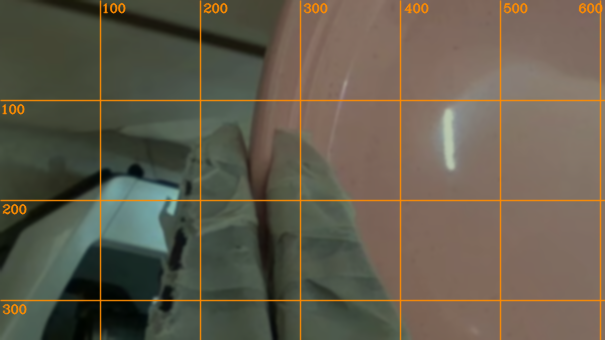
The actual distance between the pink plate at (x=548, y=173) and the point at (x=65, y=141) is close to 93 cm.
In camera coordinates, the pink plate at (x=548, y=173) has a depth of 19 cm.
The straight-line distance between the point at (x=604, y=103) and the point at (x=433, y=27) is 6 cm.
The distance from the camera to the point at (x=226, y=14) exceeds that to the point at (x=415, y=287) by 4 cm.
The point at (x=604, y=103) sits 19 cm from the camera.
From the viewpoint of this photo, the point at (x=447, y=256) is 18 cm away.
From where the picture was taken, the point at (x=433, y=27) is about 17 cm away.
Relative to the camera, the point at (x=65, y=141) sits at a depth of 101 cm.
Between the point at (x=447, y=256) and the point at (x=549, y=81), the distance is 5 cm.
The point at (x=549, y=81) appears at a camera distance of 19 cm.
